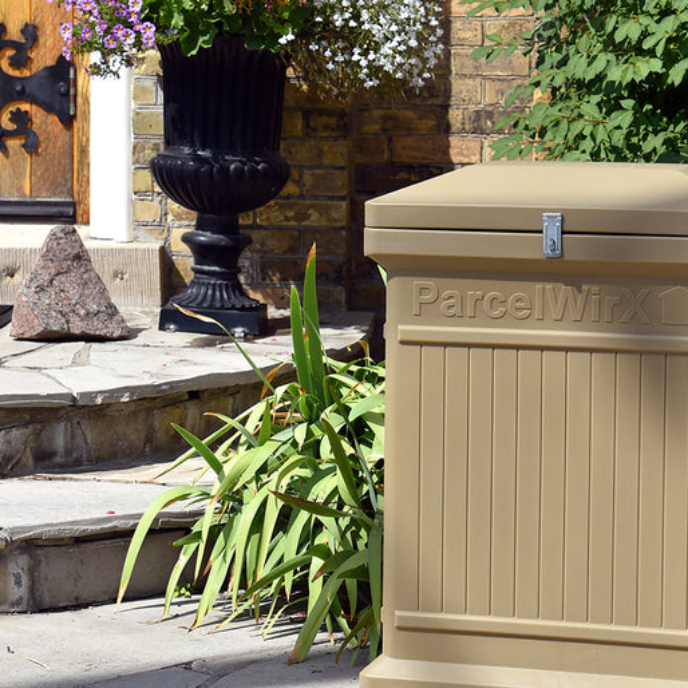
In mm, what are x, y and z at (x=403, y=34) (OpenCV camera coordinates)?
(178, -926, 4437)

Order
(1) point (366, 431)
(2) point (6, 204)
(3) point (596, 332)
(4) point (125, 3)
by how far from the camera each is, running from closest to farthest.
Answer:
(3) point (596, 332) < (1) point (366, 431) < (4) point (125, 3) < (2) point (6, 204)

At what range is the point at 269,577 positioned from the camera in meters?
3.15

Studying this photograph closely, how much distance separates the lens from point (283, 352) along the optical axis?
428cm

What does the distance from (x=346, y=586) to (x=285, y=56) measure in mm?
1856

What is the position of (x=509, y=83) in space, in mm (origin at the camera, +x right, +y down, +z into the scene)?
(560, -883, 5052)

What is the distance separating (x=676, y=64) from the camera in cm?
391

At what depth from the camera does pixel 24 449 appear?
12.1ft

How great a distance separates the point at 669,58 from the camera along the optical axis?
13.0 feet

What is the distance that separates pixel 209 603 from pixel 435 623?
24.8 inches

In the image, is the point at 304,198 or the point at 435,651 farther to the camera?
the point at 304,198

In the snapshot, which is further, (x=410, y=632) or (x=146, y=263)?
(x=146, y=263)

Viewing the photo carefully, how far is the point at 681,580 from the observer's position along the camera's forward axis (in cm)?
268

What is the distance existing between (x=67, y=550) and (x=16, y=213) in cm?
209

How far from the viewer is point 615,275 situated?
2.66m

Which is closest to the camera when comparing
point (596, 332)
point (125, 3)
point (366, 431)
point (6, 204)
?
point (596, 332)

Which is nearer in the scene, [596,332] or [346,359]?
[596,332]

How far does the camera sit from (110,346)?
4.30m

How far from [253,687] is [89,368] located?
1.29 m

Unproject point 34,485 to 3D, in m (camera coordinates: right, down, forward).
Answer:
(-0.75, 0.34, 3.62)

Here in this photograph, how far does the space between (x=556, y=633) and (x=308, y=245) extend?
2482mm

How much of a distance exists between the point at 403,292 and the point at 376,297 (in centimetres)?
249

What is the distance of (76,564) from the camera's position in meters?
3.37
